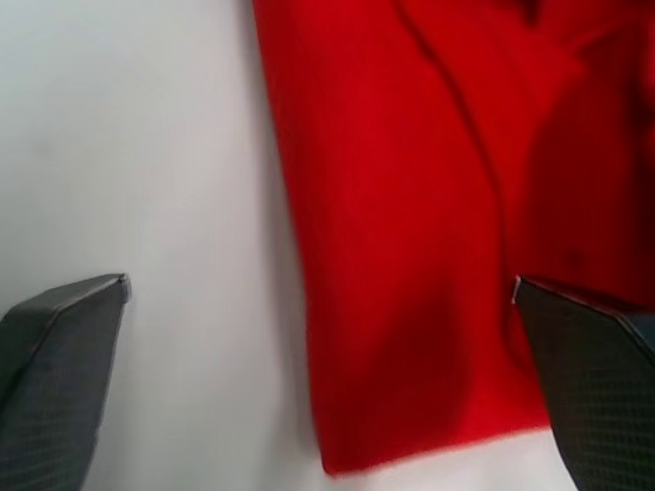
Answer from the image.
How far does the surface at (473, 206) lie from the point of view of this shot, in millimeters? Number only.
129

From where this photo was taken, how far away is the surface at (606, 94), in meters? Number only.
0.159

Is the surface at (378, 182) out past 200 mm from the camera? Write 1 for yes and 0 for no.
0

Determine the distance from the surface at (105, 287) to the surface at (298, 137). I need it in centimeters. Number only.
5.4

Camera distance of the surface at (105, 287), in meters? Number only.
0.085

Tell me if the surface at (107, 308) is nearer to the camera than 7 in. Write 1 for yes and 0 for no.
1

